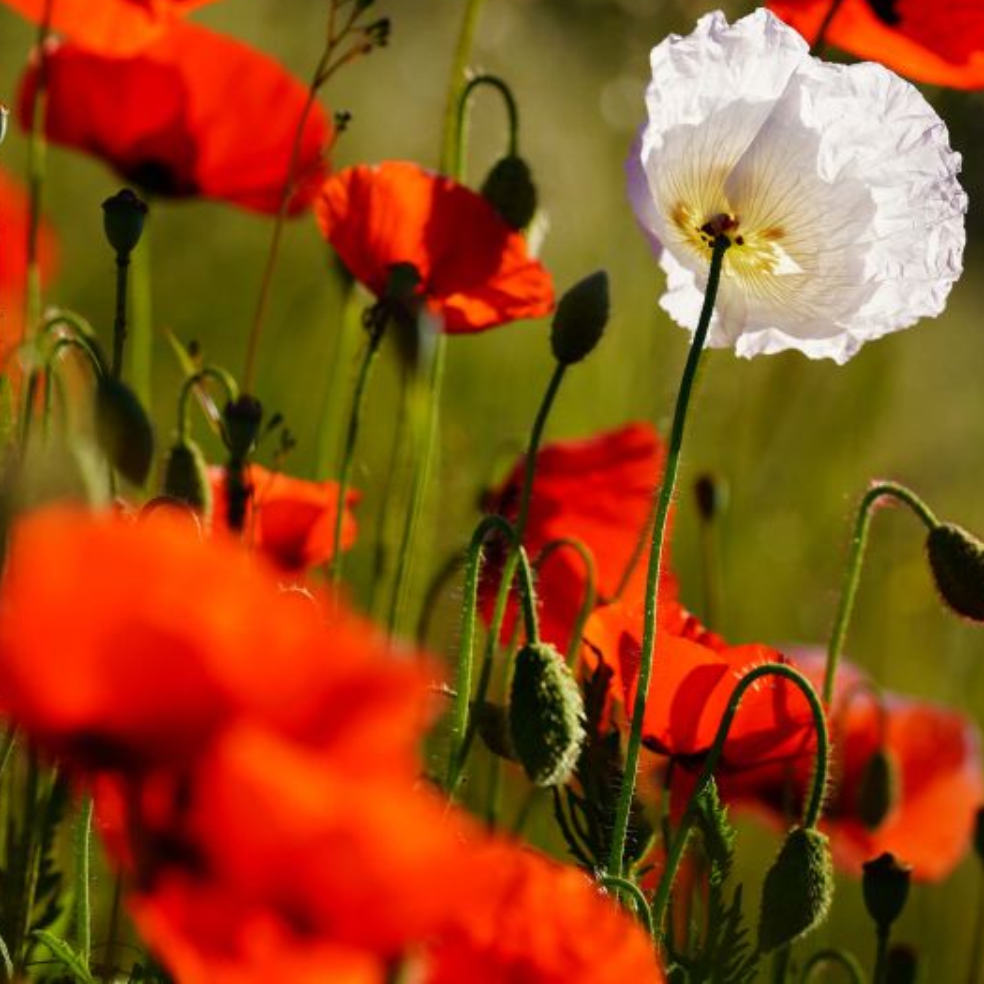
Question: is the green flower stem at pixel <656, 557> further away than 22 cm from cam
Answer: yes

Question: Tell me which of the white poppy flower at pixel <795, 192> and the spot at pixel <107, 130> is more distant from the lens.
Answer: The spot at pixel <107, 130> is more distant.

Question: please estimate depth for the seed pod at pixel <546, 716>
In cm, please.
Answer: The seed pod at pixel <546, 716> sits about 43.5 cm away.

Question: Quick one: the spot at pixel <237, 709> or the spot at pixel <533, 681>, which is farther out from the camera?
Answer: I'd go with the spot at pixel <533, 681>.

